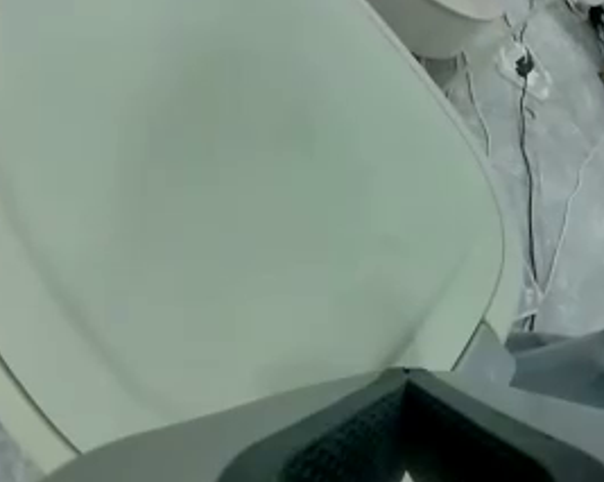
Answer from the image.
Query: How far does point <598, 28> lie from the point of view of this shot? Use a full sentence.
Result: Relative to the camera, point <598, 28> sits at a depth of 1.303m.
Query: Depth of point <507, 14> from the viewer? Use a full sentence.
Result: Point <507, 14> lies at roughly 0.959m from the camera.
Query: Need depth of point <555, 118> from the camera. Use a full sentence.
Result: The camera sees point <555, 118> at a depth of 0.884m.
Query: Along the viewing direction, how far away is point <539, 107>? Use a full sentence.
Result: Relative to the camera, point <539, 107> sits at a depth of 0.865m.
